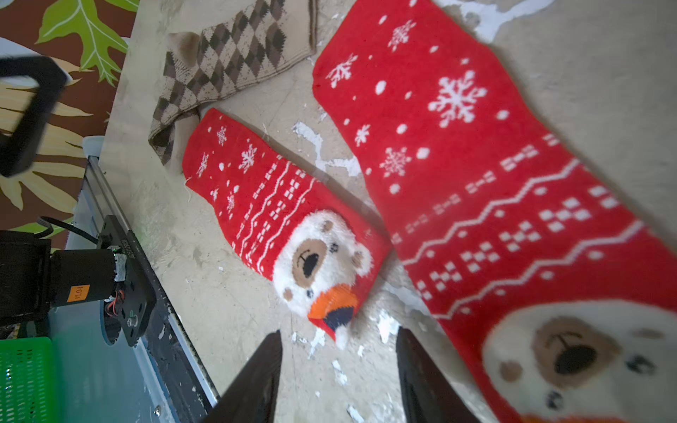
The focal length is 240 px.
1. am i left of the orange label at [78, 291]
no
2. What depth does the camera see the orange label at [78, 291] at?
279 mm
